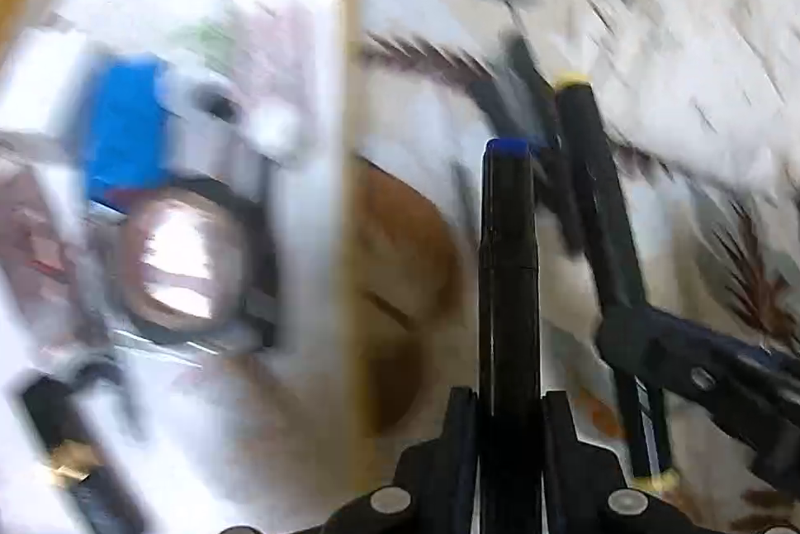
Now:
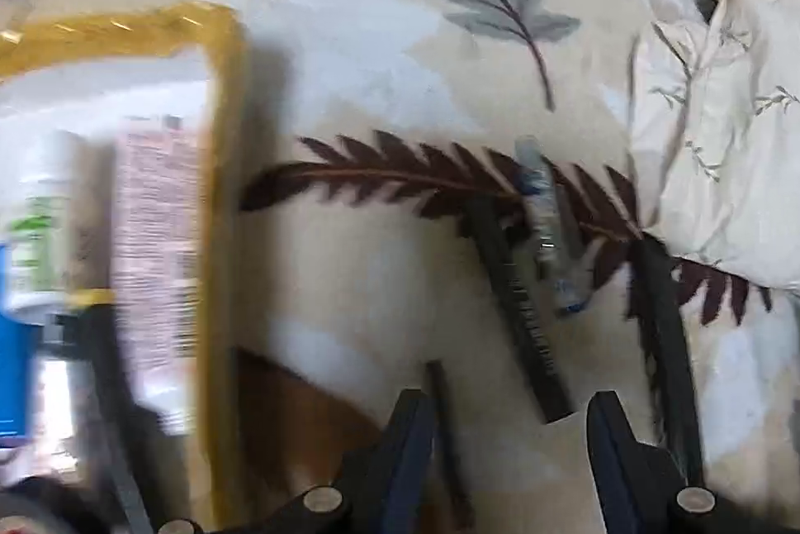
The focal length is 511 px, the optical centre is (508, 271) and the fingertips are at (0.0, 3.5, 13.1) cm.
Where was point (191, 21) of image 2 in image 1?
out of view
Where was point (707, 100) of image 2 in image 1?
[622, 42]
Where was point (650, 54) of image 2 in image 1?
[586, 20]
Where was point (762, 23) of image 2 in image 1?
[660, 0]
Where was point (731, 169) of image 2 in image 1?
[639, 84]
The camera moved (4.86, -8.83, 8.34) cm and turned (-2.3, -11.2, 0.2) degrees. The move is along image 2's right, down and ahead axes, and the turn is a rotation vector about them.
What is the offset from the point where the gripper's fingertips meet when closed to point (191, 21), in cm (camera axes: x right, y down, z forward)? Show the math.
Same point in image 1: out of view, so can't triangulate
Depth by eye: about 12.3 cm
Right of the camera: about -10.0 cm
Down from the camera: about -7.9 cm
Offset = (right, down, depth) - fingertips = (-10.0, -7.9, 12.3) - (0.0, 3.5, 13.1) = (-10.0, -11.4, -0.8) cm
Between the fingers? no
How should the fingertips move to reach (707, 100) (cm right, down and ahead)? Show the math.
Same point in image 1: (622, 42)
Lens distortion: too large to triangulate
Depth by eye: about 18.4 cm
Right of the camera: about 7.9 cm
Down from the camera: about -6.8 cm
Offset = (right, down, depth) - fingertips = (7.9, -6.8, 18.4) - (0.0, 3.5, 13.1) = (7.9, -10.3, 5.3) cm
Between the fingers? no
